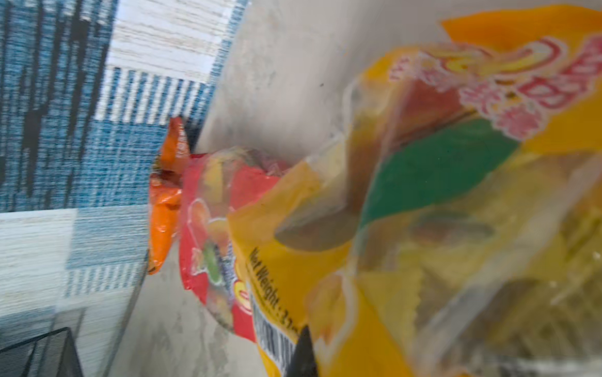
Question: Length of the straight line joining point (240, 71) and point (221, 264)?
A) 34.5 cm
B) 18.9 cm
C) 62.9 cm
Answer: B) 18.9 cm

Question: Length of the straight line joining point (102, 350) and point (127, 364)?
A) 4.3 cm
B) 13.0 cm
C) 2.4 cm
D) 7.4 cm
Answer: B) 13.0 cm

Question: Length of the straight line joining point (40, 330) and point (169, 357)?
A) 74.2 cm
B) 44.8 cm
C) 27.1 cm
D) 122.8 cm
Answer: C) 27.1 cm

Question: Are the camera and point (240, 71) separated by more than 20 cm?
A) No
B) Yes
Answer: B) Yes

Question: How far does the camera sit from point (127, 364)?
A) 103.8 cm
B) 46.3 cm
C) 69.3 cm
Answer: C) 69.3 cm

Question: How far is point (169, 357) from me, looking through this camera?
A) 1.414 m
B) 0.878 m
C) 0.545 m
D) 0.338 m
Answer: C) 0.545 m

